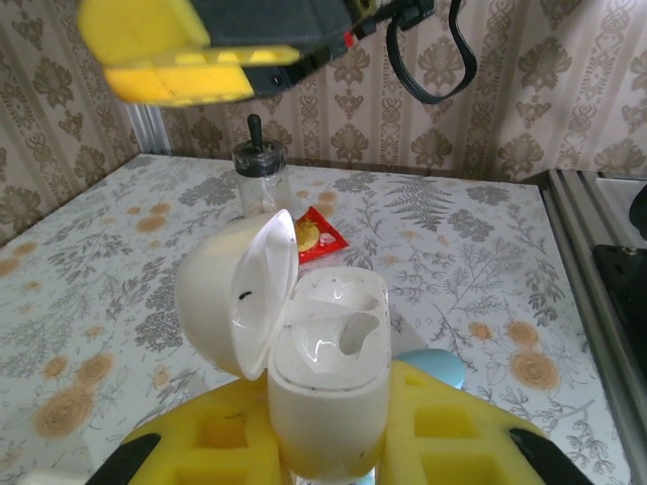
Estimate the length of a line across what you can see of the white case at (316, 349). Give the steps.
True span ≈ 4.3 cm
Edge pixels: (223, 231), (383, 433)
Apparent span = √((383 − 223)² + (433 − 231)²) = 258 px
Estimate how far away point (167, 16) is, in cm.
10.4
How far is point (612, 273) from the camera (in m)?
0.42
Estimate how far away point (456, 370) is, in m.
0.31
